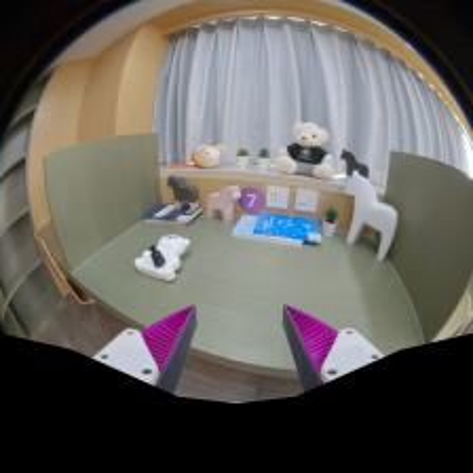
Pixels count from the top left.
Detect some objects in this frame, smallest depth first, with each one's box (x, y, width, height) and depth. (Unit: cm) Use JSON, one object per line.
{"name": "white teddy bear", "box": [135, 234, 55, 47], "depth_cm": 41.9}
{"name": "white horse figurine", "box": [346, 171, 51, 89], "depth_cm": 50.7}
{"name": "black horse figurine", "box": [340, 150, 30, 27], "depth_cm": 63.1}
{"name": "small potted plant", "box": [323, 207, 15, 29], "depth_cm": 64.0}
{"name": "blue book", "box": [253, 213, 68, 30], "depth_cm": 64.1}
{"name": "white teddy bear", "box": [275, 122, 59, 57], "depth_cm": 68.2}
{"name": "white wall socket", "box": [296, 188, 23, 25], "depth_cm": 68.3}
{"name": "pink horse figurine", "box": [207, 186, 34, 36], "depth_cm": 71.4}
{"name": "white wall socket", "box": [266, 186, 23, 23], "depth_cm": 71.6}
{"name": "small potted plant", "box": [258, 148, 12, 23], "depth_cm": 74.7}
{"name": "black horse figurine", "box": [167, 175, 34, 36], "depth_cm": 75.2}
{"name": "purple round sign", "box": [239, 188, 27, 25], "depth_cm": 75.3}
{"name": "dark blue book", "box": [144, 205, 59, 19], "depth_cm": 75.4}
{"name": "orange and white plush toy", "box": [192, 146, 34, 23], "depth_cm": 77.6}
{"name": "small potted plant", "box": [236, 148, 13, 21], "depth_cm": 81.3}

